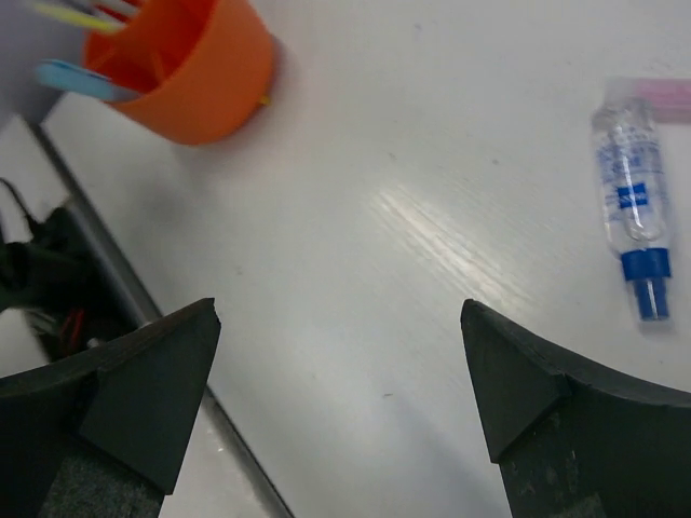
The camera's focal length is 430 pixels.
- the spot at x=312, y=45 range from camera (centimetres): 39.0
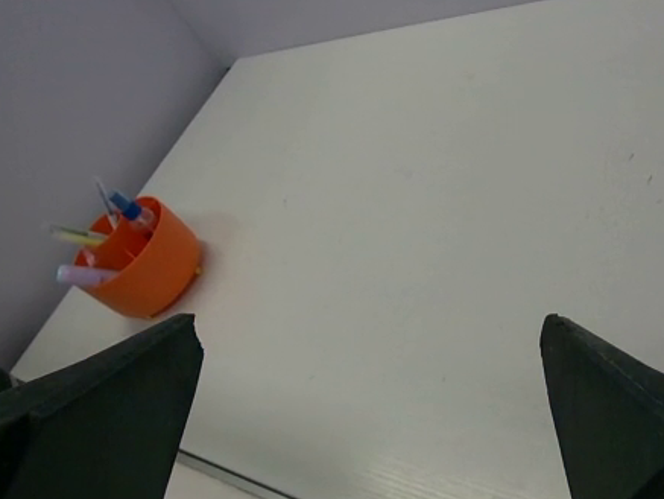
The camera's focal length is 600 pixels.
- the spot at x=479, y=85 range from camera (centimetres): 74.9
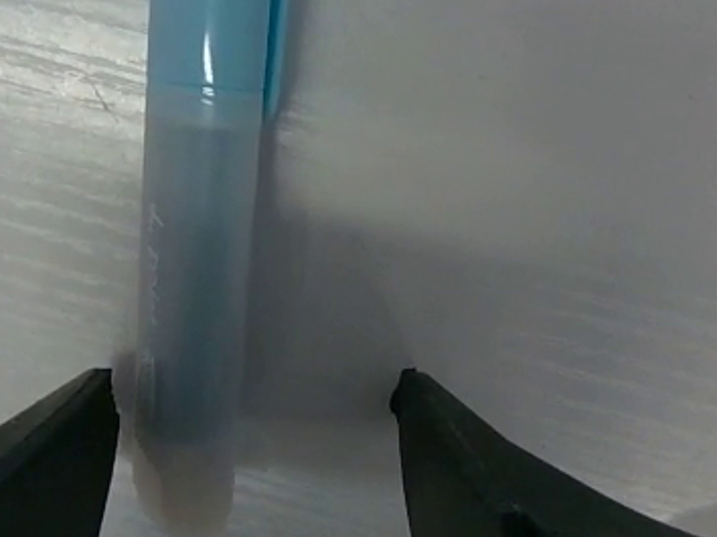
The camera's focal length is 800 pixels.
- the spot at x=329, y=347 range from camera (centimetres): 14.5
